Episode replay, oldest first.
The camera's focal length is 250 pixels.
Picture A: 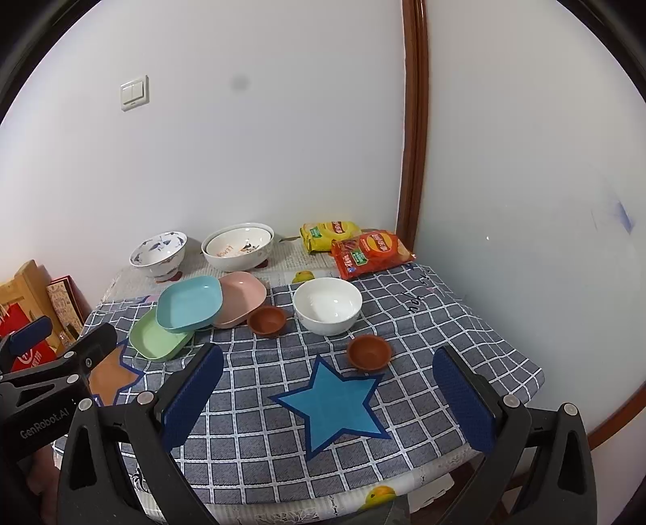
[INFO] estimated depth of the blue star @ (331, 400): 13.2 in.
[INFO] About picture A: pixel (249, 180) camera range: 25.1 in.
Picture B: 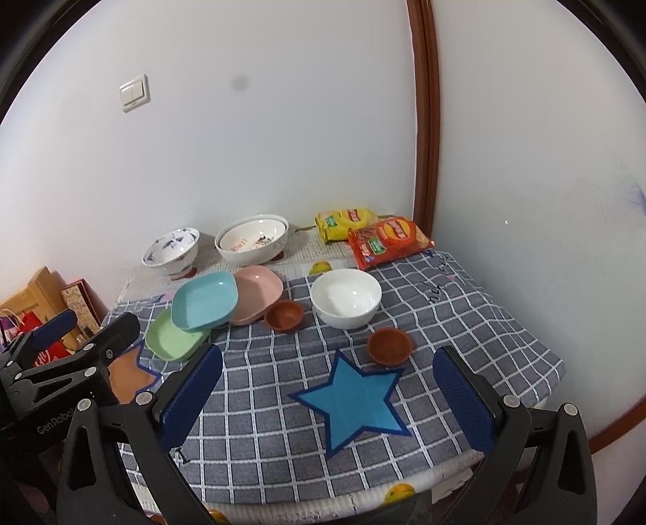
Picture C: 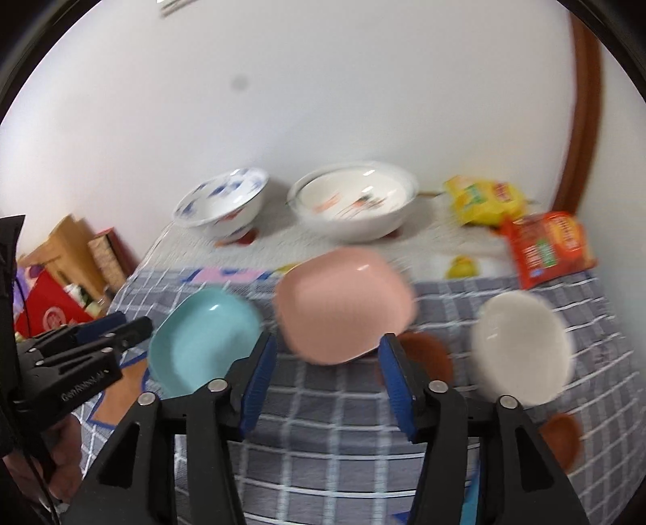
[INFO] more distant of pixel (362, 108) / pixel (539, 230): Pixel (362, 108).
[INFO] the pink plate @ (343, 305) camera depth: 11.5 in.
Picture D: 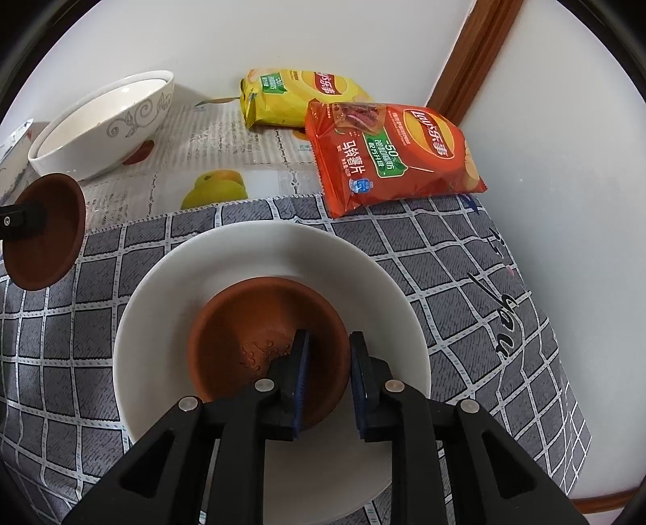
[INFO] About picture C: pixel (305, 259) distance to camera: 14.4 in.
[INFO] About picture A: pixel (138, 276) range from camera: 23.0 in.
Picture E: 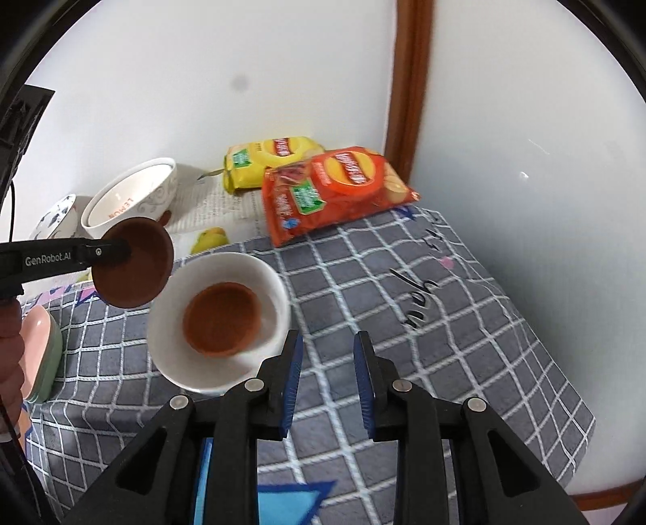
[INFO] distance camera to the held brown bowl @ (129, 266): 5.7 in.
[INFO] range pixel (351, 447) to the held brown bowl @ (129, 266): 8.7 in.
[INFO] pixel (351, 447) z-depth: 6.3 in.
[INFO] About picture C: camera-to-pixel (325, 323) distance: 10.9 in.
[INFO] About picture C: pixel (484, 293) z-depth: 11.0 in.
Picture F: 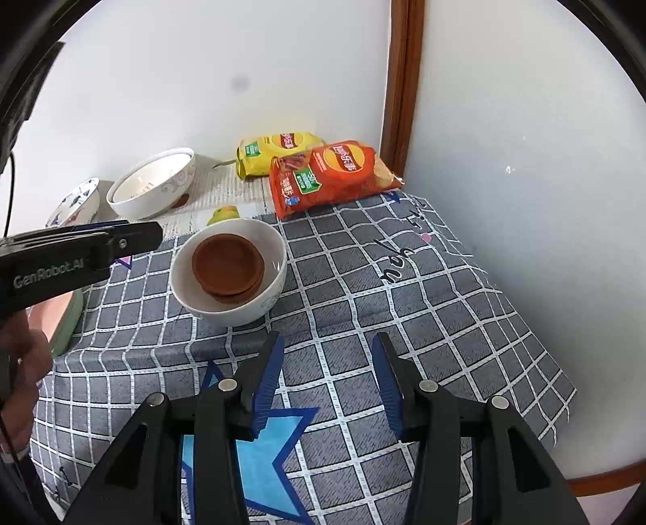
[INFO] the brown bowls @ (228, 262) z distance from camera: 9.6 in.
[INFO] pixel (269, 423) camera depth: 7.2 in.
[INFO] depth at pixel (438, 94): 14.3 in.
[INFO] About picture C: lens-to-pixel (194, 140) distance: 16.0 in.
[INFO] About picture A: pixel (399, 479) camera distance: 9.0 in.
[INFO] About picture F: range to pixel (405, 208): 14.5 in.
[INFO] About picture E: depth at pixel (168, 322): 7.0 in.
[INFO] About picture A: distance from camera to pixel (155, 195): 22.2 in.
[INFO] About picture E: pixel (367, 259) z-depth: 11.2 in.
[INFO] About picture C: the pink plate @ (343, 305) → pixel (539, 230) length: 12.2 in.
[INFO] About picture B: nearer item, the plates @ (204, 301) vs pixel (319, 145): The plates @ (204, 301).
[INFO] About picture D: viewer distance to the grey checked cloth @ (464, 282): 7.5 in.
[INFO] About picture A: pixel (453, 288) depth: 26.5 in.
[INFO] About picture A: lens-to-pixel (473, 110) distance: 16.9 in.
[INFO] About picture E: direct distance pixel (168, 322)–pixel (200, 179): 13.5 in.
